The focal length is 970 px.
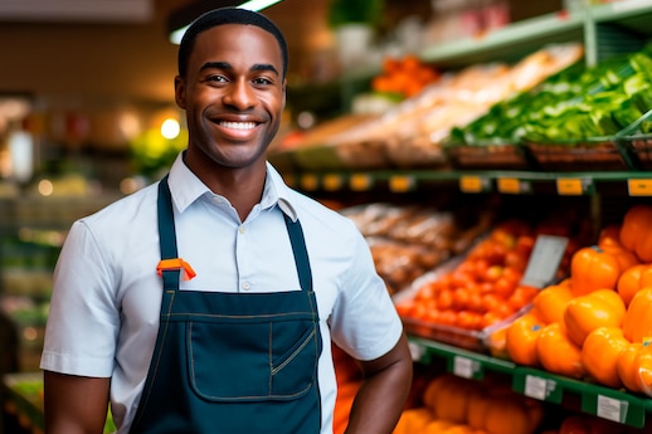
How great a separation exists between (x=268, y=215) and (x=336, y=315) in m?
0.31

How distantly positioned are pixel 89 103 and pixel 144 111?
0.59 m

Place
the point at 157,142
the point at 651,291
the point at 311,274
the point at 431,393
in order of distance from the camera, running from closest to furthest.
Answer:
the point at 311,274 < the point at 651,291 < the point at 431,393 < the point at 157,142

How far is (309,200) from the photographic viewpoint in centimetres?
219

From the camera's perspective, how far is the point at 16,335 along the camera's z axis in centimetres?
538

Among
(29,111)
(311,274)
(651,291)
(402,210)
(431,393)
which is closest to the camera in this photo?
(311,274)

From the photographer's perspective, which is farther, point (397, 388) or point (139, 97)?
point (139, 97)

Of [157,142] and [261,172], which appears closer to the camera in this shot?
[261,172]

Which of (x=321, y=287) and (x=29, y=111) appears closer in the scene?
(x=321, y=287)

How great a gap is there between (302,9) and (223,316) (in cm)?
943

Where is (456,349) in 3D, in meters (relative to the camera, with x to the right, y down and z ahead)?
(0.43, 0.44, 3.26)

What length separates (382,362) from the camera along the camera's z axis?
2258 mm

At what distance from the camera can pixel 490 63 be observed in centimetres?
495

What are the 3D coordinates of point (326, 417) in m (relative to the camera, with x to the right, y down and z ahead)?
(0.00, 0.44, 2.15)

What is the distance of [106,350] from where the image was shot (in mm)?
1876

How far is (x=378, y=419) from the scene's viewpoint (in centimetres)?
219

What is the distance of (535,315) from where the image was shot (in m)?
3.07

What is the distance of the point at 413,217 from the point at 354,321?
2184mm

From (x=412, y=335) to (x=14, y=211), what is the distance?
3238 millimetres

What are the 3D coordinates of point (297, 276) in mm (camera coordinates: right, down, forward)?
(-59, 123, 2016)

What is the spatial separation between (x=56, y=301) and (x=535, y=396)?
5.05 feet

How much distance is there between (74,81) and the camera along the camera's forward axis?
10.5 m

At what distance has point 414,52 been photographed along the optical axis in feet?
16.8
